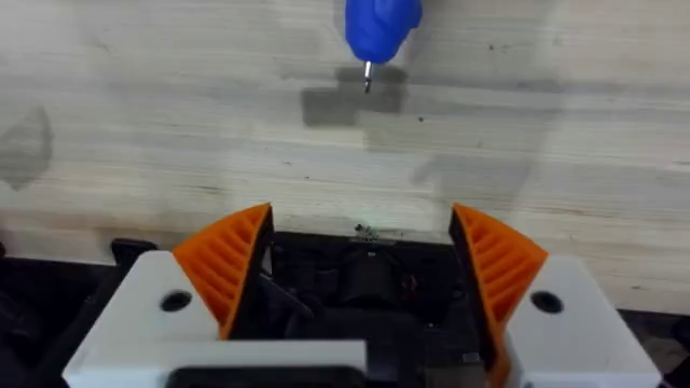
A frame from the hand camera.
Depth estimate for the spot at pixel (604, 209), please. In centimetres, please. 36.3
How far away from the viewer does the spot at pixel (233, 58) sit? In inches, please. 11.8
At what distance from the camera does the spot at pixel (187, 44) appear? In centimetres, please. 29.5
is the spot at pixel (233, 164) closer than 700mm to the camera Yep.
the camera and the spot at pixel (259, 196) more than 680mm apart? Nope.
